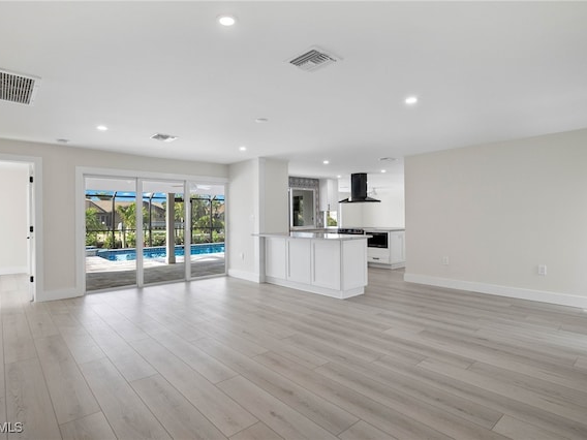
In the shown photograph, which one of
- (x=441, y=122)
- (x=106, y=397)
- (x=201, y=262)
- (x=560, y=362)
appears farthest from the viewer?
(x=201, y=262)

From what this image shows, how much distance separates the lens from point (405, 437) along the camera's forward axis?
6.19 feet

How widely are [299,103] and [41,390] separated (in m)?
3.27

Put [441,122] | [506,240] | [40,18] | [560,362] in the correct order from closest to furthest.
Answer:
1. [40,18]
2. [560,362]
3. [441,122]
4. [506,240]

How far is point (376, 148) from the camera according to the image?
5803 mm

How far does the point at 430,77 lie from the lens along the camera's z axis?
286 cm

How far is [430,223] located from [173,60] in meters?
5.24

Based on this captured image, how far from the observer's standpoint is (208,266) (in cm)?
801

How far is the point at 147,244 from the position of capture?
738cm

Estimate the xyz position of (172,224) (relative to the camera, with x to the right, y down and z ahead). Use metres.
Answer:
(-2.96, 0.11, 8.02)

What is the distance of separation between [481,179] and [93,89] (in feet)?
18.3

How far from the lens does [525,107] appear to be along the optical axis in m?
3.73

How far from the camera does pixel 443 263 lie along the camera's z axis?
19.8 ft

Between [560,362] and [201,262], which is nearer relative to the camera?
[560,362]

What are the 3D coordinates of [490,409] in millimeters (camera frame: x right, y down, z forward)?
(1256, 1212, 2178)

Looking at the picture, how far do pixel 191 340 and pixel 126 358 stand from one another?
63 centimetres

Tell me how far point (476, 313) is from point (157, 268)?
652 cm

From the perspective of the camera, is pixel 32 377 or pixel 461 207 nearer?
pixel 32 377

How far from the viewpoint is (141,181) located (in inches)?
238

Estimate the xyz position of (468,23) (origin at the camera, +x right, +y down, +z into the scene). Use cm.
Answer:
(106, -120, 207)

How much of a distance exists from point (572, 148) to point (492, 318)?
2.69m

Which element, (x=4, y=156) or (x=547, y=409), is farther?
(x=4, y=156)

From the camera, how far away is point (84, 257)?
5333mm
